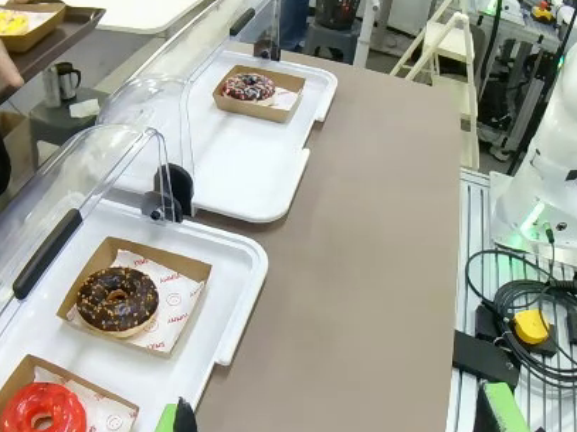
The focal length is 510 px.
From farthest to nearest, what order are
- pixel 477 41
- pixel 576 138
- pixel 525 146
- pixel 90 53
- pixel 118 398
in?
1. pixel 90 53
2. pixel 525 146
3. pixel 477 41
4. pixel 576 138
5. pixel 118 398

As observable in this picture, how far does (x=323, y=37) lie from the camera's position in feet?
8.58

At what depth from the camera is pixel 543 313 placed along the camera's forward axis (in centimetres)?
82.8

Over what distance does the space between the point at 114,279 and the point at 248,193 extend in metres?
0.24

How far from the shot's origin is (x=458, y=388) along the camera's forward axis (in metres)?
0.71

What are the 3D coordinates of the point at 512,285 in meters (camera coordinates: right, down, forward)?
(0.406, 0.121, 0.864)

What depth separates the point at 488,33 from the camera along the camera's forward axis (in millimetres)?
2111

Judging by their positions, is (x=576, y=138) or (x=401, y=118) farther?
(x=401, y=118)

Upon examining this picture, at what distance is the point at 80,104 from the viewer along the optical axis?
1776 millimetres

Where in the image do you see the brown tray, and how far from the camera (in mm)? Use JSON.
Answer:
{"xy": [30, 60], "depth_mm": 617}

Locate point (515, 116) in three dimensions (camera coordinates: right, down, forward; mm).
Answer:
(1162, -524, 2442)

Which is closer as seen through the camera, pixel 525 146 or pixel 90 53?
pixel 525 146

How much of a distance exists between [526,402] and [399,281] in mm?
304

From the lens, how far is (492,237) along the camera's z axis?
0.97m

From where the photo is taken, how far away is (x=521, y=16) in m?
2.12

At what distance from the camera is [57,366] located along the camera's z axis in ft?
1.57

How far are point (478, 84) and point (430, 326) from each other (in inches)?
74.73

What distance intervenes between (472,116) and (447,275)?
4.423 feet
